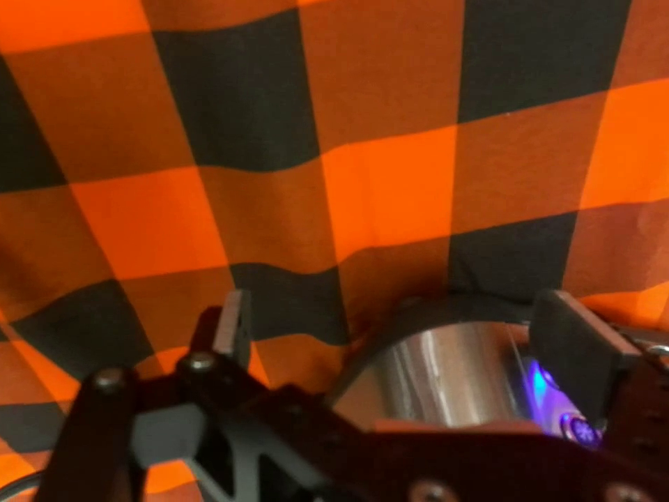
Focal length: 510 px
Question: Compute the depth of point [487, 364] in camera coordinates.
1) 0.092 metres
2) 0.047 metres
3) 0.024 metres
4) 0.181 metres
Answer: 4) 0.181 metres

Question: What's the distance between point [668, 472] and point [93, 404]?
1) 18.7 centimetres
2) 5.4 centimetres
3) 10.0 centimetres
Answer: 3) 10.0 centimetres

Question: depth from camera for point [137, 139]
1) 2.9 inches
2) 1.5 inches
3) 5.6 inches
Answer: 3) 5.6 inches

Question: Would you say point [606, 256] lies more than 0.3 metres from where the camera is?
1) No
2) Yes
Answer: 1) No

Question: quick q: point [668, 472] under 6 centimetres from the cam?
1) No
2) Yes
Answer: 1) No

